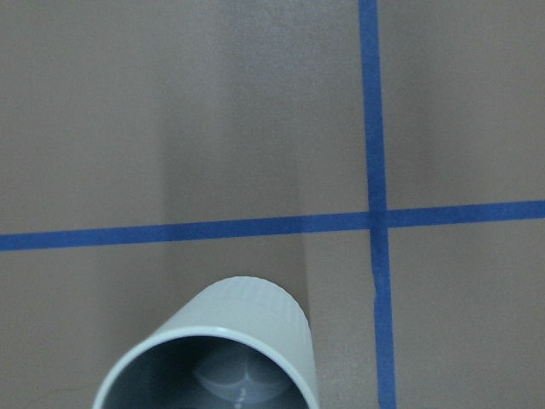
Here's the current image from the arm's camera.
- How far off is the spot at column 341, row 169 from whoever took this picture?
[A] 5 inches [B] 16 inches [C] 9 inches
- C
- If I'm looking through this camera, how far away is the spot at column 123, row 188?
[A] 5 inches [B] 3 inches [C] 9 inches
- C
- What distance separates the spot at column 390, row 64 from the camera?
[A] 6 inches [B] 9 inches
- B
- i need the depth for the spot at column 261, row 186
[A] 19 inches [B] 6 inches [C] 13 inches [D] 9 inches
- D
- Checking: how far is the spot at column 24, row 83 from my camera right now?
[A] 9 inches [B] 3 inches [C] 15 inches [D] 6 inches
- A
